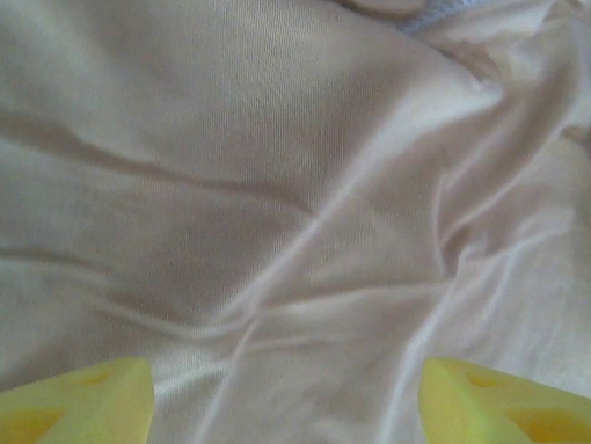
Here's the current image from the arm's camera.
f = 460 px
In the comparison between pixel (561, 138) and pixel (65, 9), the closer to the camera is pixel (65, 9).
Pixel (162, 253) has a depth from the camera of 0.121 m.
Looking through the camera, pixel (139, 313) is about 0.121 m away.
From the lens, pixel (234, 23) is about 0.116 m away.
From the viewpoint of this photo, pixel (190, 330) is 0.129 m away.
